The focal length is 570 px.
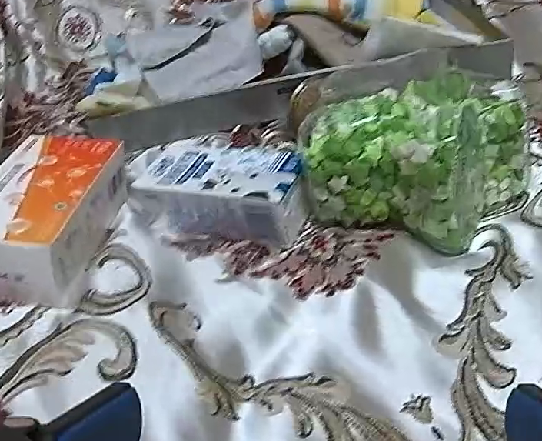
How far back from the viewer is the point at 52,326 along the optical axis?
0.264 m

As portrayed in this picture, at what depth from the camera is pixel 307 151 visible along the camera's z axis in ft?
1.095

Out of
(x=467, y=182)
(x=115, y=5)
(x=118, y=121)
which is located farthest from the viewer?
(x=115, y=5)

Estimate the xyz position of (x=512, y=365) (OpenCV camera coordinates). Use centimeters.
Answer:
(10.3, 6.2, 22.3)

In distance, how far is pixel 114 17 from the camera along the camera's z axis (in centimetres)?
65.3

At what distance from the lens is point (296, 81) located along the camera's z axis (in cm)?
41.5

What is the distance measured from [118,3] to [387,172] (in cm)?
49.4

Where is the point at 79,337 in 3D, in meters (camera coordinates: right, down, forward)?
(-0.090, 0.053, 0.253)

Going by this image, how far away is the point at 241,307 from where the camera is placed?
11.27 inches

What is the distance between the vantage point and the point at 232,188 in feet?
1.108

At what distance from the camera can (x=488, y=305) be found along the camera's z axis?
0.251 m

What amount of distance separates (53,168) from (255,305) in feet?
0.526

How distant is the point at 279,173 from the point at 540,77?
0.769 feet

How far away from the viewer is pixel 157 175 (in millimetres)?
368

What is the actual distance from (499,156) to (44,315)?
0.265 metres

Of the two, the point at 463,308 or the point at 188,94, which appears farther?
the point at 188,94

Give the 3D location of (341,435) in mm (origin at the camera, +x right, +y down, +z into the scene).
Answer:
(27, 83, 210)

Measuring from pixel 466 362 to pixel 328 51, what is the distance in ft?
0.932

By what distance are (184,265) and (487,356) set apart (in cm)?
16.7

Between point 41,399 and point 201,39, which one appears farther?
point 201,39

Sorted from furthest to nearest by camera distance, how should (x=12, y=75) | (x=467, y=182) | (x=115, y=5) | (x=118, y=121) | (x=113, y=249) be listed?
(x=115, y=5) > (x=12, y=75) > (x=118, y=121) > (x=113, y=249) > (x=467, y=182)

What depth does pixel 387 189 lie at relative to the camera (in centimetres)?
32.2

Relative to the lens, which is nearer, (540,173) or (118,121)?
(540,173)
